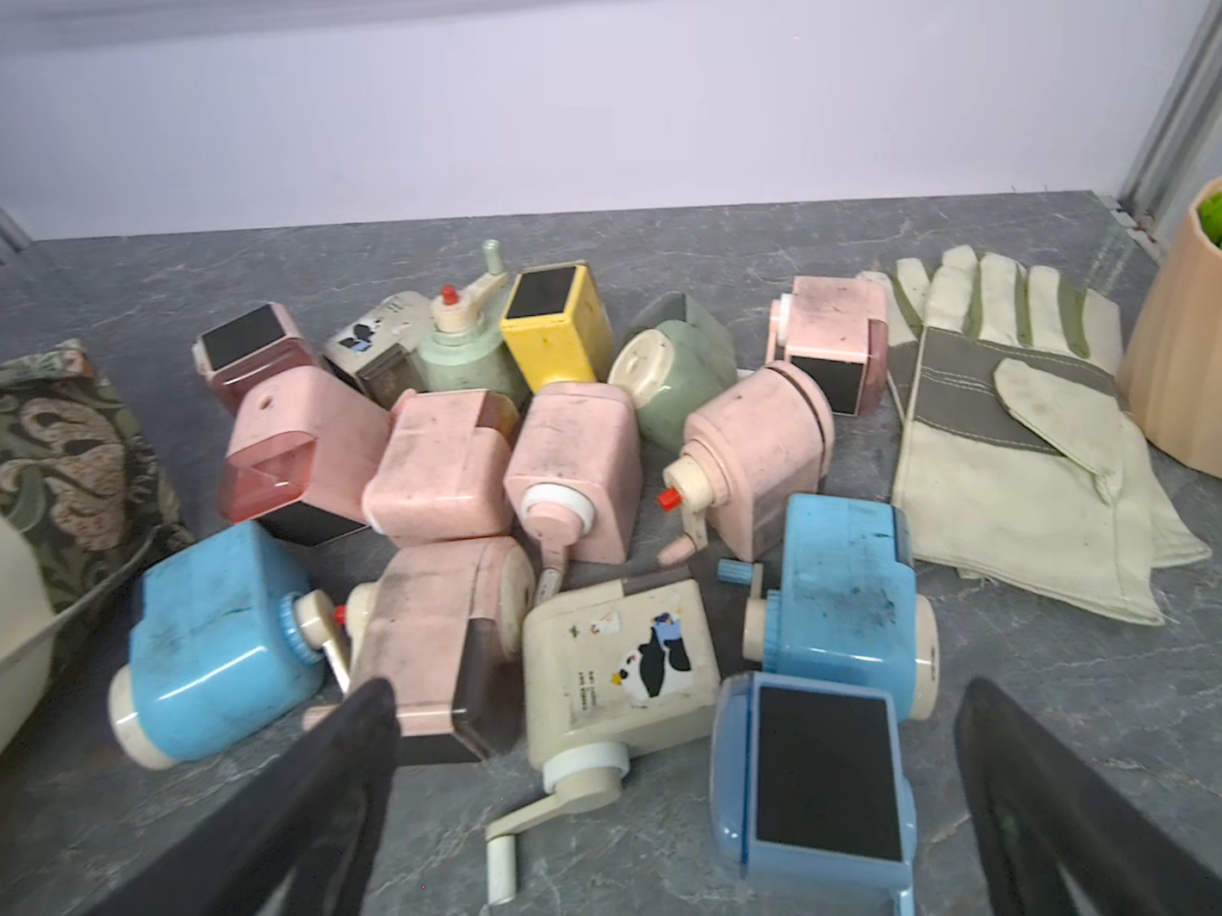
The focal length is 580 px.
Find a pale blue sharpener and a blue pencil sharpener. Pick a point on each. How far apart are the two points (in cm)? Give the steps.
Pale blue sharpener: at (222, 668), depth: about 25.0 cm
Blue pencil sharpener: at (848, 625), depth: about 23.6 cm
Gap in the image plane: about 26.7 cm
Depth gap = 25.0 - 23.6 = 1.4 cm
Distance = sqrt(gap in the image plane^2 + depth gap^2) = sqrt(26.7^2 + 1.4^2) = 26.7 cm
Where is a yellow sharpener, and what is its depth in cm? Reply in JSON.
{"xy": [555, 327], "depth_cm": 33.6}
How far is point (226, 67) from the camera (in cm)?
53.0
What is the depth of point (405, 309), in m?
0.42
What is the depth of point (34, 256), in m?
0.65
